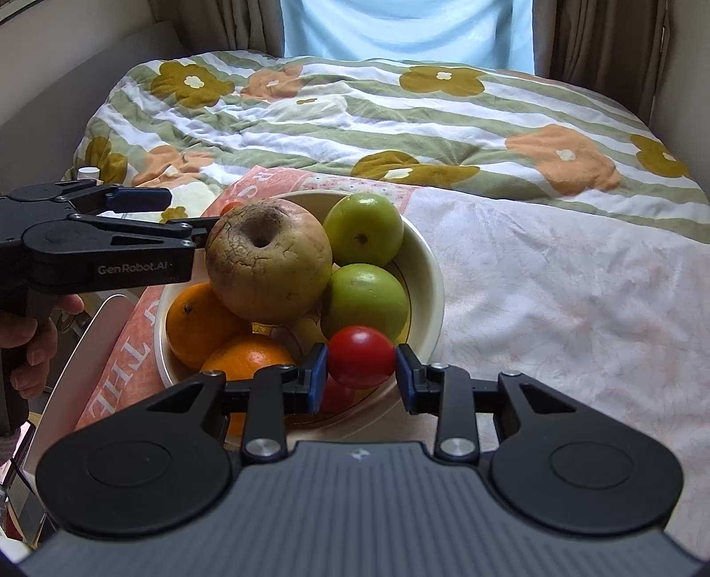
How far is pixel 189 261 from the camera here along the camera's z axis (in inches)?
5.52

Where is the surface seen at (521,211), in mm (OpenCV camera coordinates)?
(149, -58, 274)

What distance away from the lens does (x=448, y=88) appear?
0.814m

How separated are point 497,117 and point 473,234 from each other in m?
0.642

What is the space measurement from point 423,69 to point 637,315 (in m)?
0.985

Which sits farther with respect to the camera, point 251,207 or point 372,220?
point 372,220

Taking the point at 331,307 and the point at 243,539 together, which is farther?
the point at 331,307

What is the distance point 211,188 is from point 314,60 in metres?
0.700

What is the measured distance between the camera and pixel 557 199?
55.0 centimetres

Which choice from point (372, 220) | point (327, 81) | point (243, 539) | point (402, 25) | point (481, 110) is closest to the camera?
point (243, 539)

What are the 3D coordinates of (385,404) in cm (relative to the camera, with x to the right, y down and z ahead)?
(1.4, 6.6, 15.9)

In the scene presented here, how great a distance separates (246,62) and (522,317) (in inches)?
55.03

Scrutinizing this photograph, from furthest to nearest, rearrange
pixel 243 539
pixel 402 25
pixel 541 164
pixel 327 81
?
pixel 402 25 > pixel 327 81 > pixel 541 164 > pixel 243 539

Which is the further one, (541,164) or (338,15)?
(338,15)

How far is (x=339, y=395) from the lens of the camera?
0.164m

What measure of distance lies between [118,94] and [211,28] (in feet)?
1.962

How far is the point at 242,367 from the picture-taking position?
14.8 cm

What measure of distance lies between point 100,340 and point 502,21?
1.572 m

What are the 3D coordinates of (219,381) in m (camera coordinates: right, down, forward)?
(-0.040, 0.031, 0.086)

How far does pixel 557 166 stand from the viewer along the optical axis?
58.6cm

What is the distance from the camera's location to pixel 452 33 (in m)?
1.080

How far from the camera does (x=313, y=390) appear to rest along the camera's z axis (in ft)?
0.323

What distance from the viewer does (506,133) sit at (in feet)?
2.236
